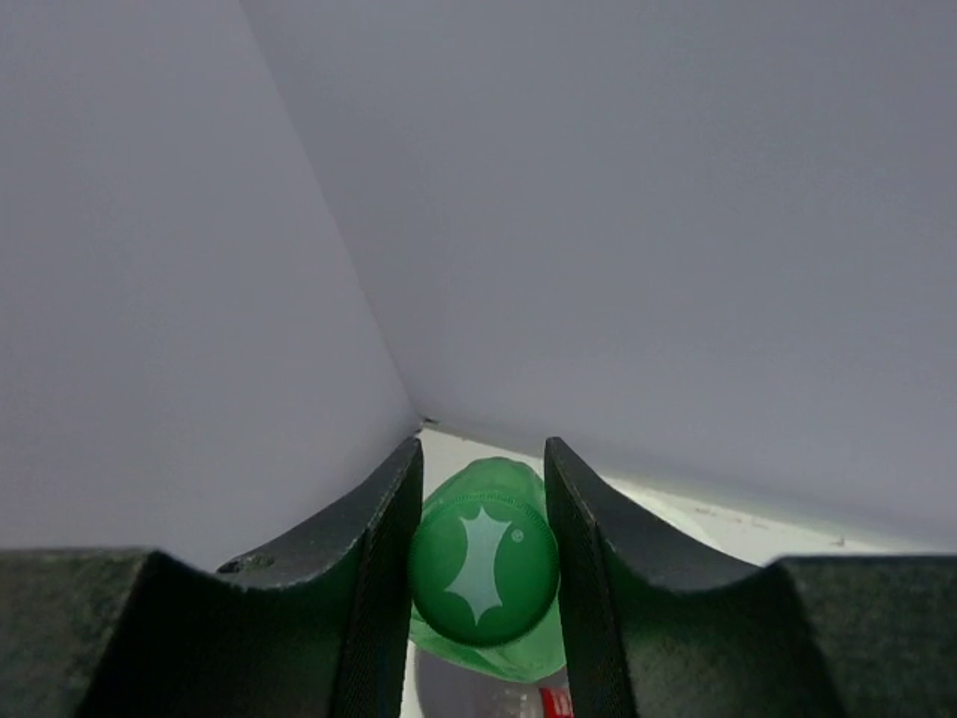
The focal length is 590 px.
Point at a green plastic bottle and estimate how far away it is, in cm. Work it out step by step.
Pixel: (483, 554)
Opposite edges: (411, 576), (558, 567)
Size in the image = √((558 - 411)² + (576 - 567)²) = 147 px
Actual size ≈ 2.6 cm
Depth = focal length × actual size / size in the image = 590 × 2.6 / 147 = 10.4 cm
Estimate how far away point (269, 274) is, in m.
0.810
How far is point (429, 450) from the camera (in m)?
1.011
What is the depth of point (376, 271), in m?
0.907
